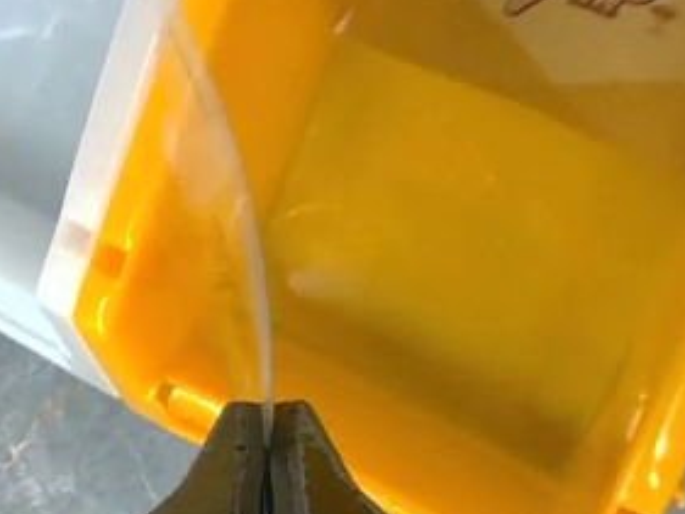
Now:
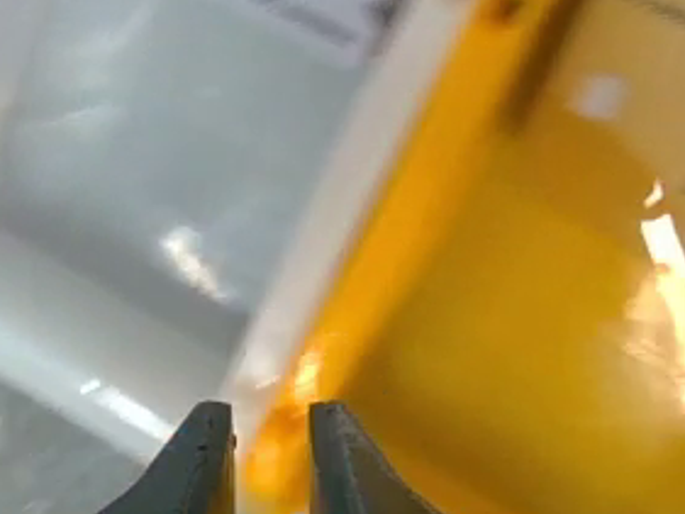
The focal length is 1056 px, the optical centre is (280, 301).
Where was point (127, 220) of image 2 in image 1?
[29, 131]
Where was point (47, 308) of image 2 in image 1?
out of view
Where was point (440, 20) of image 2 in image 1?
out of view
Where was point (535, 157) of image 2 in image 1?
out of view
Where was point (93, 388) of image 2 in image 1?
out of view
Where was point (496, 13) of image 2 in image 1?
out of view
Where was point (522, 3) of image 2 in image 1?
out of view
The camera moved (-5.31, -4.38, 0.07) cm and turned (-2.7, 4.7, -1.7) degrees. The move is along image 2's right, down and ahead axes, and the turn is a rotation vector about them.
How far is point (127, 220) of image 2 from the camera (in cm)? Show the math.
Match in image 1: (29, 131)
Lens distortion: small
With the camera's turn undone = (29, 131) rotated by (2.7, -4.7, 1.7) degrees = (-61, 66)
Parallax in x = -61 - 127 = -188 px
Pixels from centre = -61 - 280 = -341 px
Depth = (focal length × move right - pixels from centre × move ahead) / parallax = (1056 × (-5.31) - (-341) × 0.07) / (-188) = (-5607.36 - (-23.87)) / (-188) = -5583.49 / (-188) = 29.7 cm
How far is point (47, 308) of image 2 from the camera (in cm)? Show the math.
Match in image 1: out of view, so can't triangulate
Depth ≈ 28.1 cm
